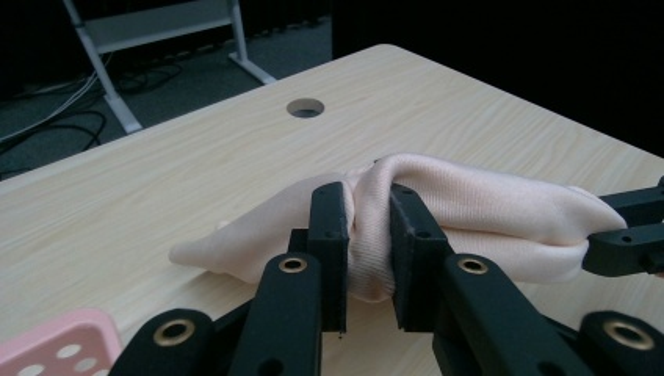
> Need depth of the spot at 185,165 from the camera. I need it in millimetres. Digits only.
365
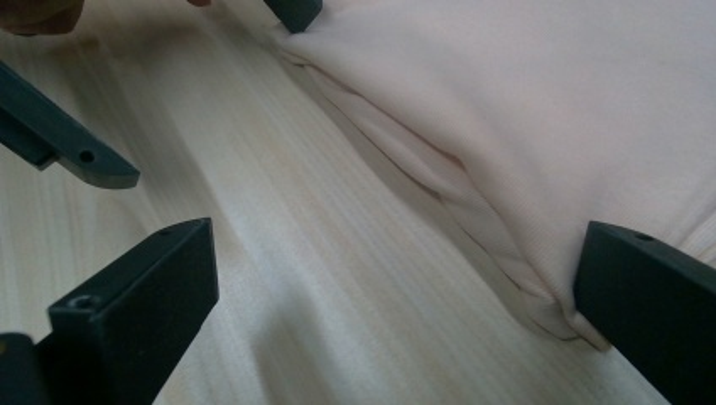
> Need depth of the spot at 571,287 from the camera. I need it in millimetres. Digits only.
82
